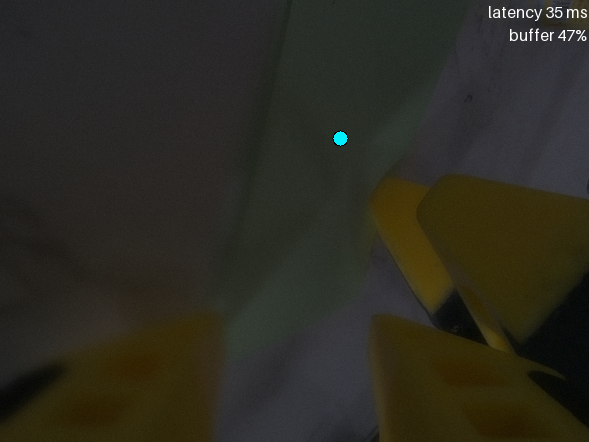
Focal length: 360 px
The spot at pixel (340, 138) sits 2.5 inches from the gripper's fingertips.
